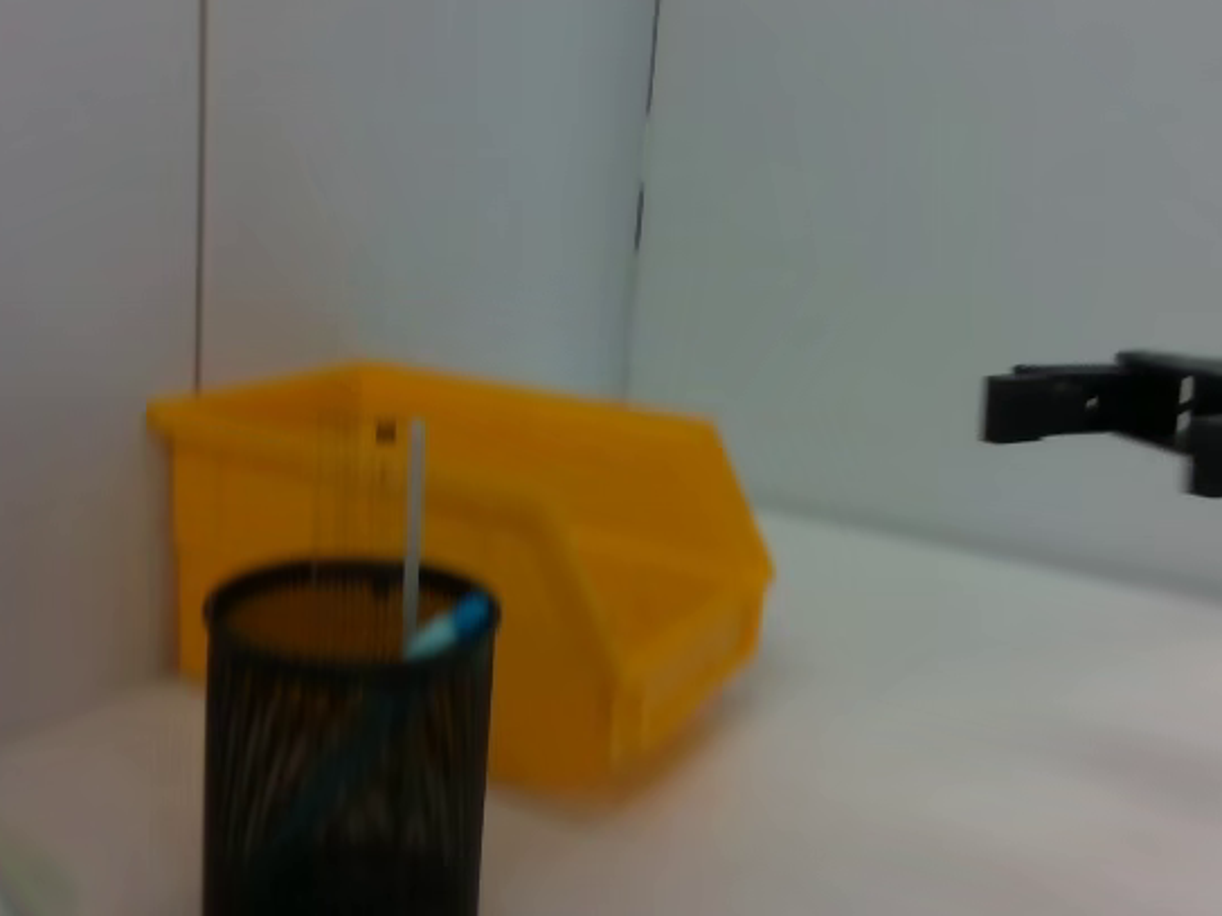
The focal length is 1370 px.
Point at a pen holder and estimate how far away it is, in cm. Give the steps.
Location: (345, 782)
Edge pixels: (208, 737), (487, 741)
Size in the image = sqrt((487 - 208)^2 + (741 - 737)^2) = 279 px
Actual size ≈ 7.4 cm
Distance = focal length * actual size / size in the image = 1370 * 7.4 / 279 = 36.3 cm
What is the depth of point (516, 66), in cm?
73.2
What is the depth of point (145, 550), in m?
0.548
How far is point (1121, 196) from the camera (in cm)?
74.3
